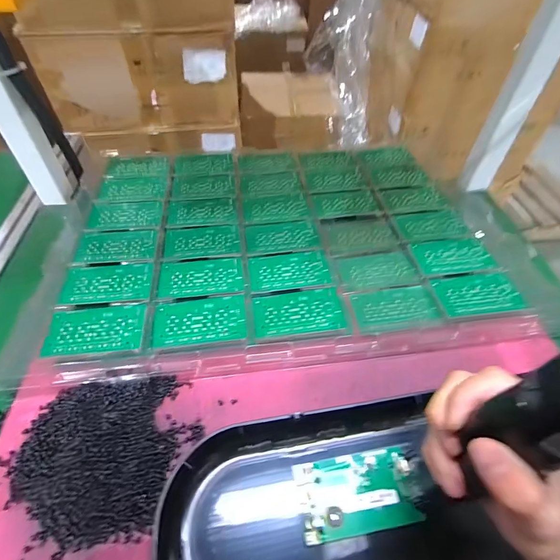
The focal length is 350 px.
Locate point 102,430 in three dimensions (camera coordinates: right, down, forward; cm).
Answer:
(-17.2, 14.5, 34.3)

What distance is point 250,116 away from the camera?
154.8 cm

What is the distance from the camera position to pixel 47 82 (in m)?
0.878

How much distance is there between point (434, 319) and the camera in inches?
16.58

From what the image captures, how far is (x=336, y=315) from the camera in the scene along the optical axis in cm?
41.8

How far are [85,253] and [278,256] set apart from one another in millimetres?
266

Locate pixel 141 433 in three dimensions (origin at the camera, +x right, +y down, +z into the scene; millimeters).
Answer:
(-137, 151, 350)

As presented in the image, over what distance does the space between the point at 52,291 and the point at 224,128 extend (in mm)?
807

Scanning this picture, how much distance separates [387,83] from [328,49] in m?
0.296

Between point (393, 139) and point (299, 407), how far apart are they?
1153mm

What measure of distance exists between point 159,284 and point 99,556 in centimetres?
26.9

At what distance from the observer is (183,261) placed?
1.566ft

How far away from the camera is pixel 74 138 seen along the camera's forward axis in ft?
2.428

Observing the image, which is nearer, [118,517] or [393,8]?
[118,517]

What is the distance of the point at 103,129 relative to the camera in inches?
39.31

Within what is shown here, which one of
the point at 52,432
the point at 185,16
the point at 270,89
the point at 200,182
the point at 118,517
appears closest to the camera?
the point at 118,517

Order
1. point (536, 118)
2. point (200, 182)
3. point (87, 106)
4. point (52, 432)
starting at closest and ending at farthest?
point (52, 432) → point (200, 182) → point (87, 106) → point (536, 118)

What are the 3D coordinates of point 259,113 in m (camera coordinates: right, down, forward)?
(-0.095, -0.757, 1.547)

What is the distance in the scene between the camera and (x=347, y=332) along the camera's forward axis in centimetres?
41.2

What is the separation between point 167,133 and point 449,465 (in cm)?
109.8

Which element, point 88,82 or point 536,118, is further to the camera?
point 536,118

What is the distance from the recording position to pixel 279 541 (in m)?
0.305

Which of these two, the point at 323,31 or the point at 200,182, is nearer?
the point at 200,182
